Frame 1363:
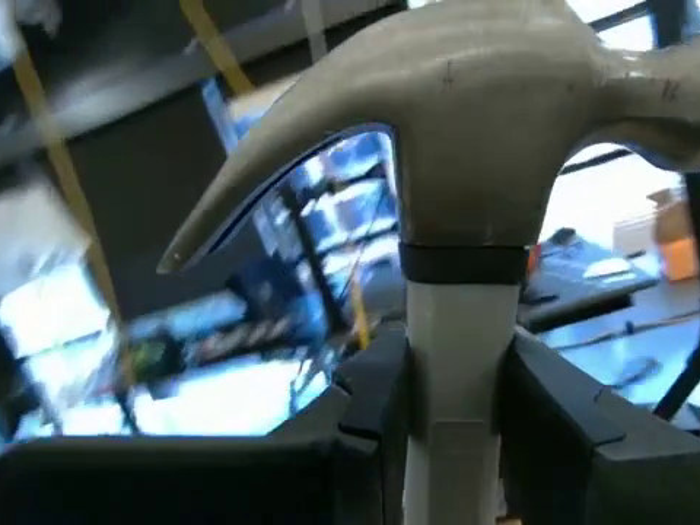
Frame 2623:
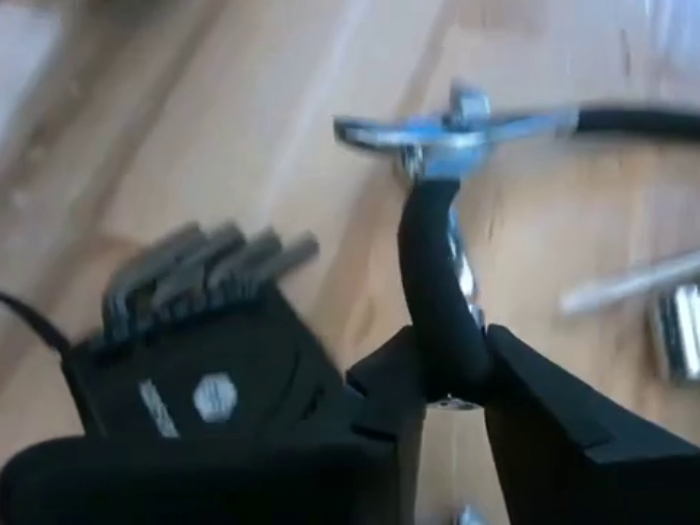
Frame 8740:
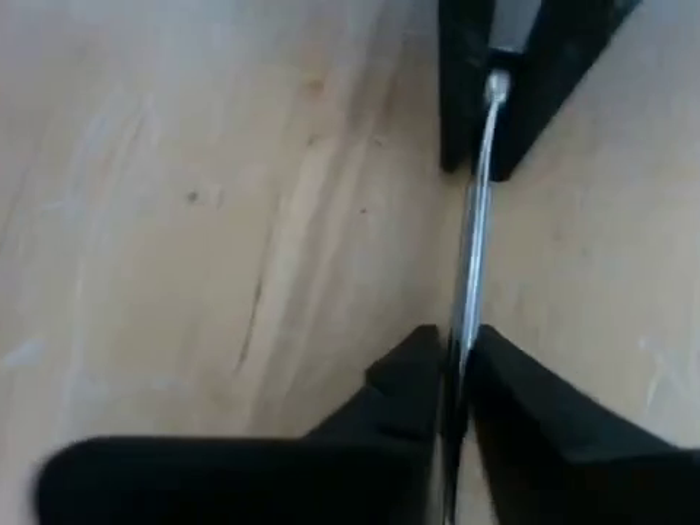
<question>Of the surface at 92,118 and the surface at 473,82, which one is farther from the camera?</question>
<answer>the surface at 92,118</answer>
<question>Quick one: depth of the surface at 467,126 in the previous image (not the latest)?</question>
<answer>0.17m</answer>
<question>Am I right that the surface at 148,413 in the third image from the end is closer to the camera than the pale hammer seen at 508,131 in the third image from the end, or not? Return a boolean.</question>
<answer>false</answer>
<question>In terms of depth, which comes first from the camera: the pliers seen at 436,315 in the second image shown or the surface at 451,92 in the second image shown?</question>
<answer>the pliers seen at 436,315 in the second image shown</answer>
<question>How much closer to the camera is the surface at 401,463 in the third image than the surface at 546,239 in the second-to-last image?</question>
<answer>0.12m</answer>
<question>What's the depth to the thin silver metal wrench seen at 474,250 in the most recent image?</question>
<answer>0.10m</answer>
